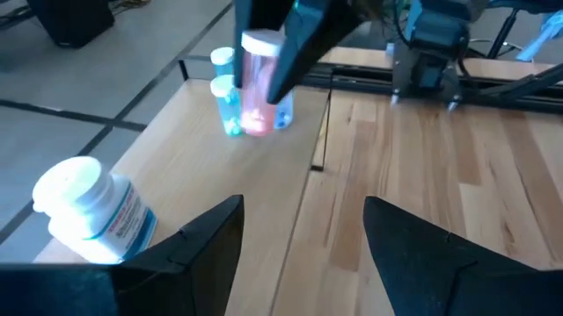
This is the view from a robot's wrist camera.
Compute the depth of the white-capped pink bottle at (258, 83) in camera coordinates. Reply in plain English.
It's 16.7 centimetres away.
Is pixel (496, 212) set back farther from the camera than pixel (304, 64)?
Yes.
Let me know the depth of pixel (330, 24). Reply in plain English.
Estimated at 15.5 centimetres.
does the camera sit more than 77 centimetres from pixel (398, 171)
No.
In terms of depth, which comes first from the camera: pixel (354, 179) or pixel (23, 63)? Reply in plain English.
Pixel (354, 179) is the nearer one.
